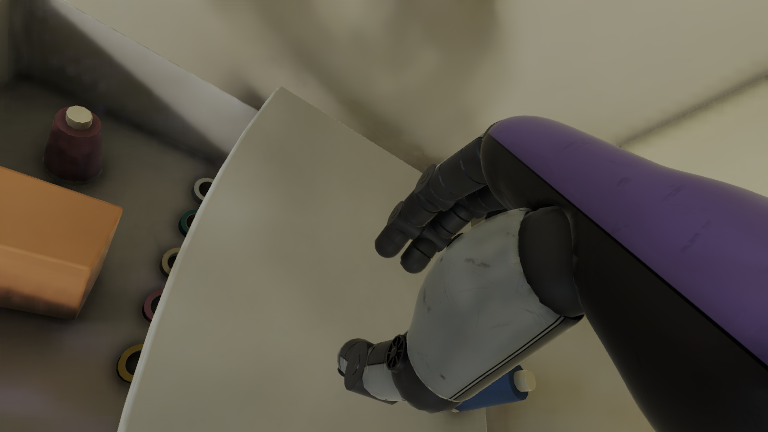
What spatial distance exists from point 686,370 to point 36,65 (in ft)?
2.20

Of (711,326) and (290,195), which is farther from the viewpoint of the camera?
(290,195)

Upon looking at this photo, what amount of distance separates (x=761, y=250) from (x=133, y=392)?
35.7 centimetres

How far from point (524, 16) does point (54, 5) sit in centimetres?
56.1

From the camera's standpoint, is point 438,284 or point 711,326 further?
point 438,284

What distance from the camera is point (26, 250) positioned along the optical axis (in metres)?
0.26

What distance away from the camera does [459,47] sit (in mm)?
544

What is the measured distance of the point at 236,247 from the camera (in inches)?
14.53

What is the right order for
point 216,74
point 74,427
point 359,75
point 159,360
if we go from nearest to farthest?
point 159,360
point 74,427
point 359,75
point 216,74

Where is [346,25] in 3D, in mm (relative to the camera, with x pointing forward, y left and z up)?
(545, 56, 286)

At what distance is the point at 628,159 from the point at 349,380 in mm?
181

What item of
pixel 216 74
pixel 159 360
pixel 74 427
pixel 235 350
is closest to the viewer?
pixel 159 360

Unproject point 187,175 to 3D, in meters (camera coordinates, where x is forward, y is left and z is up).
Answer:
(0.559, 0.303, 0.062)

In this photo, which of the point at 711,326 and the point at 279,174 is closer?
the point at 711,326

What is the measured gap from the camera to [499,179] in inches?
6.75

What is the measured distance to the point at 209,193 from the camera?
375 mm

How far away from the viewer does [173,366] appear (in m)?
0.30

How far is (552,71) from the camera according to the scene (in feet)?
1.81

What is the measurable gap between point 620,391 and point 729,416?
19.11 inches

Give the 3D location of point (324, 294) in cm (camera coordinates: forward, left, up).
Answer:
(41.4, 6.8, -9.0)

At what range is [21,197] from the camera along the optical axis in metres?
0.27

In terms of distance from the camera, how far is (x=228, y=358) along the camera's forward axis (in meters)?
0.32

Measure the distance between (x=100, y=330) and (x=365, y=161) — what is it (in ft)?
1.29
